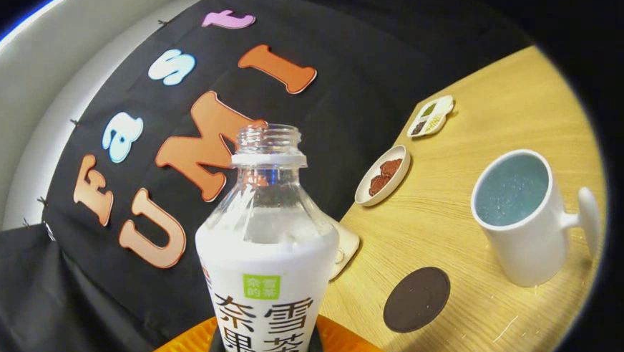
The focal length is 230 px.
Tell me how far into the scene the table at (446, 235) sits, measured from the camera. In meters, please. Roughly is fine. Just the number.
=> 0.30
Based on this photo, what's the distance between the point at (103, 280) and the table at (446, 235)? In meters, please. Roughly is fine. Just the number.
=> 1.17
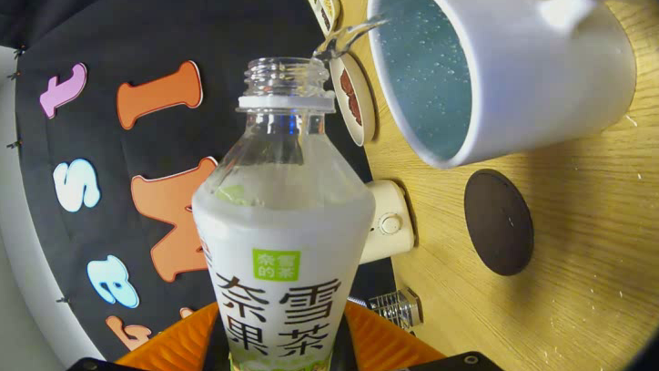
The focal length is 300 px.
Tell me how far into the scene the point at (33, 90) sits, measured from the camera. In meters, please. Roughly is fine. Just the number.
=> 0.73
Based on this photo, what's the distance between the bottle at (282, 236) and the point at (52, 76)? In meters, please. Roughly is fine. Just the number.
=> 1.36
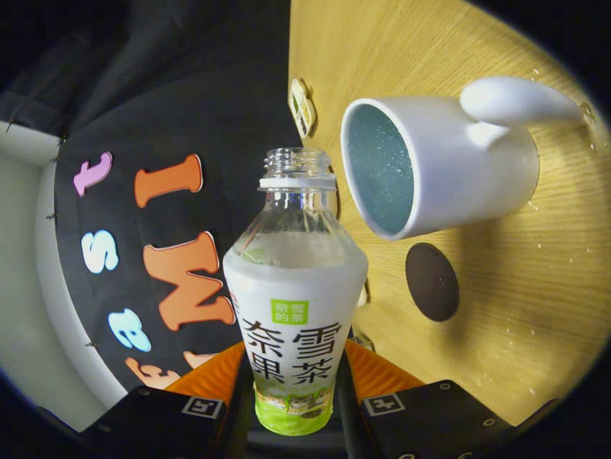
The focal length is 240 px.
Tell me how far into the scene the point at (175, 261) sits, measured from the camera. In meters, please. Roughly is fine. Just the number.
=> 0.71
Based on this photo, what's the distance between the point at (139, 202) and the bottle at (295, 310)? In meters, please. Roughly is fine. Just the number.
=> 0.91
